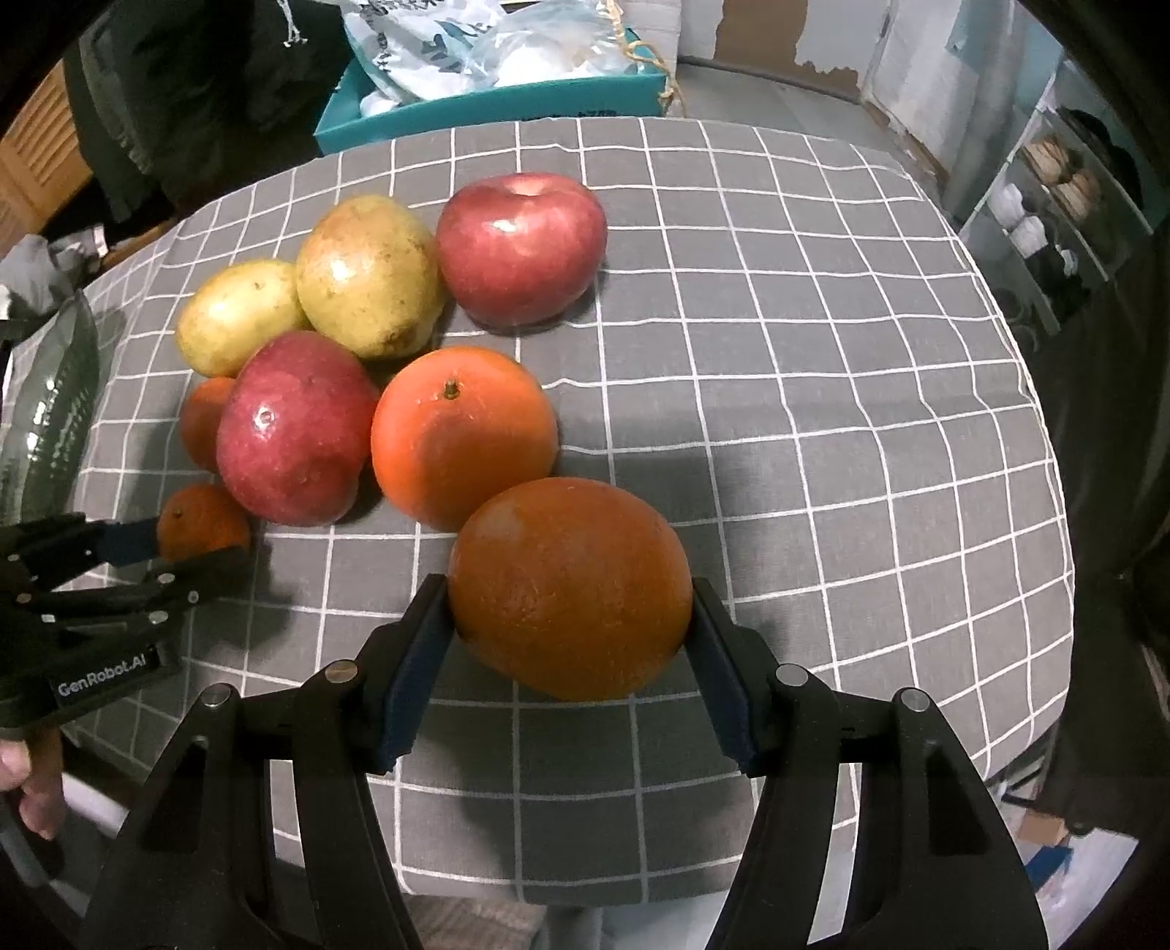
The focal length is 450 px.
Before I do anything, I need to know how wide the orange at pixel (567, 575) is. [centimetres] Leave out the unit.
5.5

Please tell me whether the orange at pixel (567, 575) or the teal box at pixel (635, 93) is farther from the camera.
teal box

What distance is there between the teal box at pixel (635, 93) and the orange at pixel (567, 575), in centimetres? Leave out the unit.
44.9

